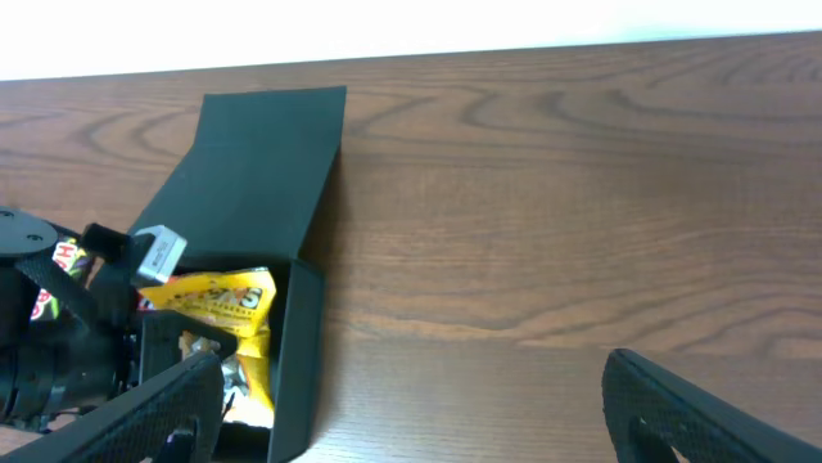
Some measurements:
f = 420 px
The yellow packet at (226, 300) closer than 800 mm to the fingertips? Format: JSON Answer: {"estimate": true}
